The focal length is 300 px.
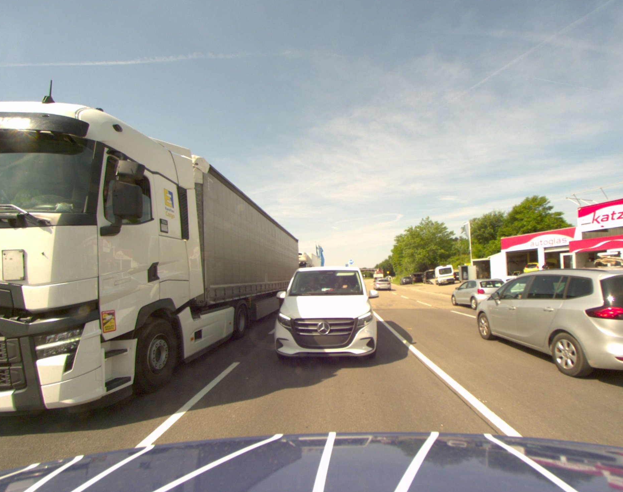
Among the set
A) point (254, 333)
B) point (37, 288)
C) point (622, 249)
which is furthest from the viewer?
point (622, 249)

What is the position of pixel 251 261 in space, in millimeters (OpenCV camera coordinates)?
(-1754, 492, 9250)

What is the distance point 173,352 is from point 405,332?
21.5 ft

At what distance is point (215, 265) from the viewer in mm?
6590

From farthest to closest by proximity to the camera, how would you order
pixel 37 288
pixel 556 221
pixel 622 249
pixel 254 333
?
1. pixel 556 221
2. pixel 622 249
3. pixel 254 333
4. pixel 37 288

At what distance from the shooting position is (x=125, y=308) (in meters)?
3.87

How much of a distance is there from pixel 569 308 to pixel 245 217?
302 inches

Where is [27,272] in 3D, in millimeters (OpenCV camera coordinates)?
(-2763, 279, 3165)

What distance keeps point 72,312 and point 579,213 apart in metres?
23.9

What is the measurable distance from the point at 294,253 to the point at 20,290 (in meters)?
14.7

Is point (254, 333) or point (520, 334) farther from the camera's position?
point (254, 333)

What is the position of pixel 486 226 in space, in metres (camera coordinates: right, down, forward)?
(27.55, -2.92, 46.19)

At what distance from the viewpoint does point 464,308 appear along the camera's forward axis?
1424 centimetres

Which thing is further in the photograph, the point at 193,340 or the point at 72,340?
the point at 193,340

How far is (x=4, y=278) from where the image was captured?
3.14m

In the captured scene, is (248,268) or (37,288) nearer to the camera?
(37,288)

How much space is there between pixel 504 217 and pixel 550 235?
18398 mm

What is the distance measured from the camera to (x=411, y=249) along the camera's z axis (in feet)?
190

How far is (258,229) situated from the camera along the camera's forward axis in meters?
10.3

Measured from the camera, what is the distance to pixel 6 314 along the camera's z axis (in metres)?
3.02

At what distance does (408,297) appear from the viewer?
23603 millimetres

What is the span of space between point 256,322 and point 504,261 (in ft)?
109

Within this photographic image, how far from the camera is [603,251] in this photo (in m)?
25.9
